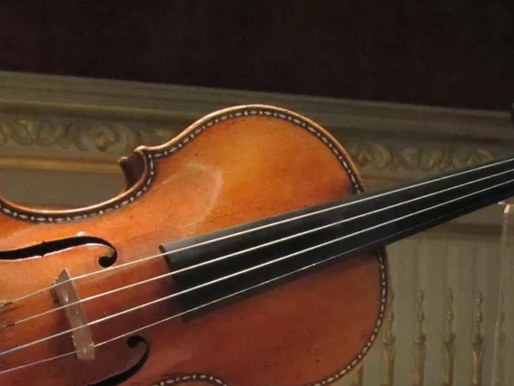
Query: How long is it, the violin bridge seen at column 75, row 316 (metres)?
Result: It measures roughly 0.042 metres.
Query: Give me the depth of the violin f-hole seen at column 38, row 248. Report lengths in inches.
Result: It's roughly 22.2 inches from the lens.
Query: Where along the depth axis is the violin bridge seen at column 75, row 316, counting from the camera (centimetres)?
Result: Estimated at 55.3 centimetres.
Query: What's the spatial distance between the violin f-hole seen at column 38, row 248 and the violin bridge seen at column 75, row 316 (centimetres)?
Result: That's roughly 3.8 centimetres.
